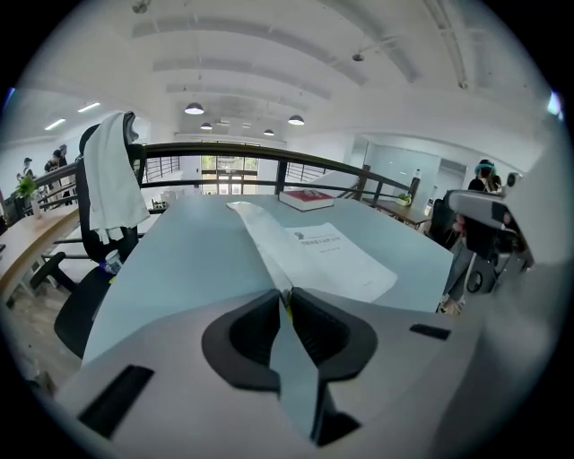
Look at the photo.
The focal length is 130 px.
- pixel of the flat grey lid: not in frame
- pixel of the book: (332, 255)
